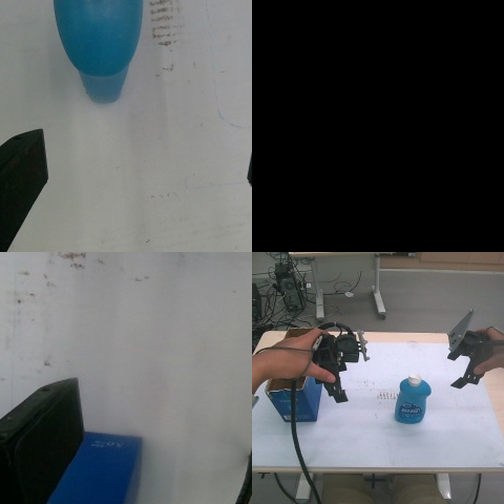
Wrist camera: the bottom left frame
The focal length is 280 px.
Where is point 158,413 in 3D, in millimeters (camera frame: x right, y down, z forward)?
(40, 42, 330)

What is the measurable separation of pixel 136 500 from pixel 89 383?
15.5 cm

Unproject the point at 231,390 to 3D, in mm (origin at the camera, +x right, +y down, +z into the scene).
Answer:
(124, 15, 309)

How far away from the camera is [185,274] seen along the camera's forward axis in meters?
0.29

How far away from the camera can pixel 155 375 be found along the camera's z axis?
322mm

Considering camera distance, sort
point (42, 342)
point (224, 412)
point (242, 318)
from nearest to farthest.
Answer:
1. point (242, 318)
2. point (224, 412)
3. point (42, 342)

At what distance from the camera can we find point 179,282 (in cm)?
29.7

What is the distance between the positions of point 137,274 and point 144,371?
10.9cm

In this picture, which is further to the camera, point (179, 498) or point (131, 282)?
point (179, 498)

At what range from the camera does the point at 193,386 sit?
31.6cm

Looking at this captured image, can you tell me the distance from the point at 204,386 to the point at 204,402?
1.9 cm

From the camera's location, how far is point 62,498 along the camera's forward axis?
0.767 ft

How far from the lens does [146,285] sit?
30.4cm

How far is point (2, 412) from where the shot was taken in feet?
1.19

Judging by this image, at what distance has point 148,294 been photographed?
0.31 meters

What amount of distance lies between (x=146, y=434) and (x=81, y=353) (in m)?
0.12

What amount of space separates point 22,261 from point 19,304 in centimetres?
4.7

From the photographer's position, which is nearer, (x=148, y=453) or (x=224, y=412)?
(x=224, y=412)

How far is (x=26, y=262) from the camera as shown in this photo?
323 mm

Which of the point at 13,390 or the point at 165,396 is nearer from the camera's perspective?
the point at 165,396

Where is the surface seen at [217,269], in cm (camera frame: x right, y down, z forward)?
(10.0, -12.0, 28.7)

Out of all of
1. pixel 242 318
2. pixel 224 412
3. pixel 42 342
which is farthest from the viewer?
pixel 42 342

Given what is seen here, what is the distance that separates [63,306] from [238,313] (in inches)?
7.77
